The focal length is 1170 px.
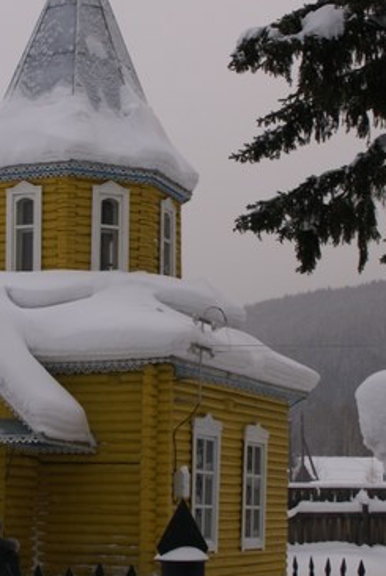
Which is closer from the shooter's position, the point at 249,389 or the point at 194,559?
the point at 194,559

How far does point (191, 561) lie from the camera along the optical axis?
4911 millimetres

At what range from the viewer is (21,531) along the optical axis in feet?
56.4

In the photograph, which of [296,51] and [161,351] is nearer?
[296,51]

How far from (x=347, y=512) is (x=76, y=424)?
696 inches

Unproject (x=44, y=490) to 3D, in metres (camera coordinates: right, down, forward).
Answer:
(-2.24, 3.06, 17.79)

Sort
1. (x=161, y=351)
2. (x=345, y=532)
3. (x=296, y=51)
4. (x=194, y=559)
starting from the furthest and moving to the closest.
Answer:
(x=345, y=532) > (x=161, y=351) > (x=296, y=51) > (x=194, y=559)

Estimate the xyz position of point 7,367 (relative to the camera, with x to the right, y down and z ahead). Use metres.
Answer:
(-2.61, 1.12, 16.41)

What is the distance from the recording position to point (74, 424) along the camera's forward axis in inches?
668

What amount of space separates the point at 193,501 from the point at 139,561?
1477 mm

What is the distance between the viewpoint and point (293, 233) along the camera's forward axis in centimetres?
979

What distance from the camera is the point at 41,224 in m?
19.9

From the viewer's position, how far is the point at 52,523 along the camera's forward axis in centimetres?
1760

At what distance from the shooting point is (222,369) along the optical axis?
61.3 feet

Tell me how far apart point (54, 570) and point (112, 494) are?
1404 millimetres

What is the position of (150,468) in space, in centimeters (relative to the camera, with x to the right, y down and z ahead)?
(-62, 262, 1716)

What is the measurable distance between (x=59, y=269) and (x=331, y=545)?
15.2 metres

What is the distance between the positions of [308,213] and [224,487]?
1033 cm

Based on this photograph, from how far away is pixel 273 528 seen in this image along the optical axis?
21648mm

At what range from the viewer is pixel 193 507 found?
18122 mm

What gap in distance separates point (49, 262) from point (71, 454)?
371cm

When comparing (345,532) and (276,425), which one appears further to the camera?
(345,532)

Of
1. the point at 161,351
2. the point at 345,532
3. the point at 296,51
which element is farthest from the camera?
the point at 345,532
